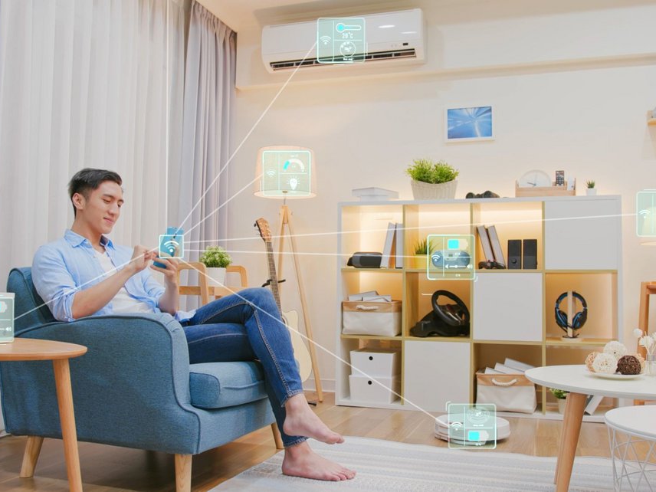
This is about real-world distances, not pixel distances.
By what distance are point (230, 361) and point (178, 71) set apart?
2363 millimetres

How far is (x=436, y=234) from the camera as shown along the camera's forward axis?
13.1 ft

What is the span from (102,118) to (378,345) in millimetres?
2052

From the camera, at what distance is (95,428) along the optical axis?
6.71ft

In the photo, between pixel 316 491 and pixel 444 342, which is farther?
pixel 444 342

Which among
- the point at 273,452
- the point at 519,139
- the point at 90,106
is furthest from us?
the point at 519,139

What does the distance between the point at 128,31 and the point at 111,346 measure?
2.21 meters

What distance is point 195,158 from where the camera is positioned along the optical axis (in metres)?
4.09

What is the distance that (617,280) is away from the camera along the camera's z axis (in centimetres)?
350

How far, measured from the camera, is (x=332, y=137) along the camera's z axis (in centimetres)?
444

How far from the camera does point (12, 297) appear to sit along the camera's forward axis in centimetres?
184

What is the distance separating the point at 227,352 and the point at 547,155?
255 centimetres

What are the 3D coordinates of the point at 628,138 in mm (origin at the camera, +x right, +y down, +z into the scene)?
(1707, -613, 3915)

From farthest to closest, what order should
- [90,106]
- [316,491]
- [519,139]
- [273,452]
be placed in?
[519,139] → [90,106] → [273,452] → [316,491]

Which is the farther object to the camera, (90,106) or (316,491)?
(90,106)

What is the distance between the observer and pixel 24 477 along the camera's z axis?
7.21ft

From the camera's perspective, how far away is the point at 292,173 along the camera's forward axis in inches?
159

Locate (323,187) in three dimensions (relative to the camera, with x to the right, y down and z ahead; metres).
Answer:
(-0.03, -0.38, 4.44)

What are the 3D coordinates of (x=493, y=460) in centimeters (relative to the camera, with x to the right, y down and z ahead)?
(61, 79, 252)

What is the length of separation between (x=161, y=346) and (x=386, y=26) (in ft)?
9.20

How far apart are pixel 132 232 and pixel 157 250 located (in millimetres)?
1569

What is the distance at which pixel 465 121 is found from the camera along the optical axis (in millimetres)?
4163

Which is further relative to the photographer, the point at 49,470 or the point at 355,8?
the point at 355,8
